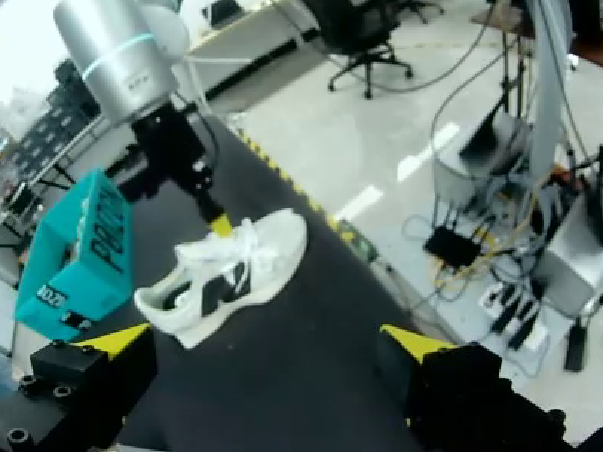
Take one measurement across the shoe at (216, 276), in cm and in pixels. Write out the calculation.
Real size ≈ 28.2 cm
Edges: (147, 319), (305, 223)
Apparent size = √((305 - 147)² + (319 - 223)²) = 185 px
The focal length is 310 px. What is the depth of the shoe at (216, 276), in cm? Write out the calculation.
Distance from the camera = focal length × real size / apparent size = 310 × 28.2 / 185 = 47.3 cm
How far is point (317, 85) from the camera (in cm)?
248.7
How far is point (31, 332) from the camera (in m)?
2.163
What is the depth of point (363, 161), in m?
1.673
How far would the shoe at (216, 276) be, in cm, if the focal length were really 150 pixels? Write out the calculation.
Distance from the camera = focal length × real size / apparent size = 150 × 28.2 / 185 = 22.9 cm
